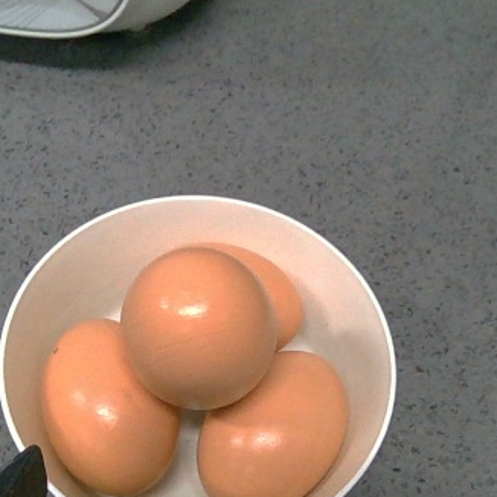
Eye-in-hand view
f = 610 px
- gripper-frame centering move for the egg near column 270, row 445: right: 0.2 cm / down: 4.9 cm
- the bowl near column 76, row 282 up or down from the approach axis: down
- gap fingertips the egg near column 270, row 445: 7.8 cm
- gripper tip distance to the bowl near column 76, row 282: 13.0 cm
